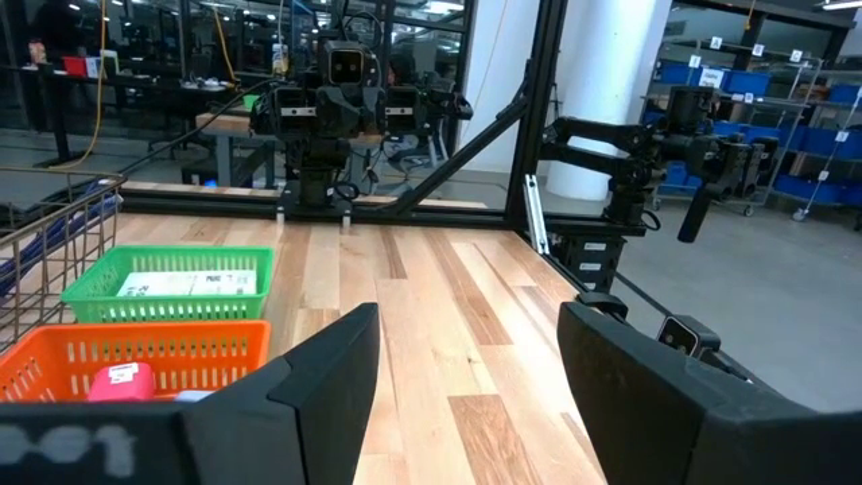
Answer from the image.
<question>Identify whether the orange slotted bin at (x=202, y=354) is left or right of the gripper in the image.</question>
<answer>left</answer>
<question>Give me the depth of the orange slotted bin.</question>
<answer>32 cm</answer>
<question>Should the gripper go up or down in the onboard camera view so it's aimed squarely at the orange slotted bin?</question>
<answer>down</answer>
